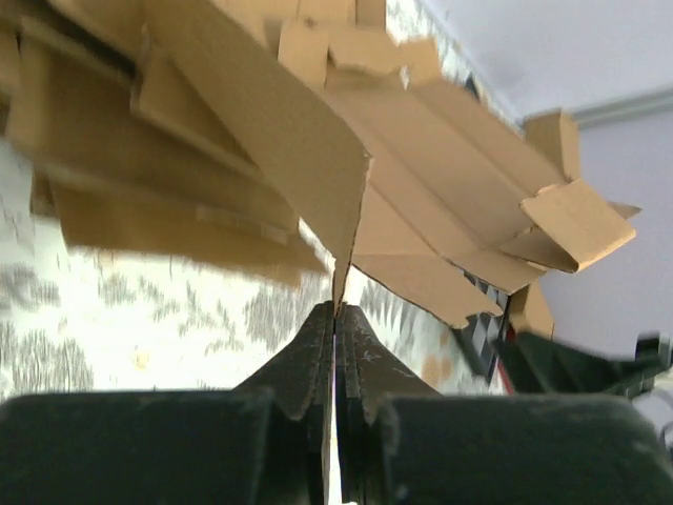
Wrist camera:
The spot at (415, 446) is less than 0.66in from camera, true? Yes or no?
No
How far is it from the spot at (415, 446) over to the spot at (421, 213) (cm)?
Roughly 24.3cm in a straight line.
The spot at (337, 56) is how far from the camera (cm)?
The spot at (337, 56) sits about 32.9cm away.
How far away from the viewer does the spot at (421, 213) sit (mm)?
The spot at (421, 213) sits about 266mm away.
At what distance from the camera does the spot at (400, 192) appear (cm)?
About 27.5cm from the camera.
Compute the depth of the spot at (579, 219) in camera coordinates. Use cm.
Maybe 26.0cm.
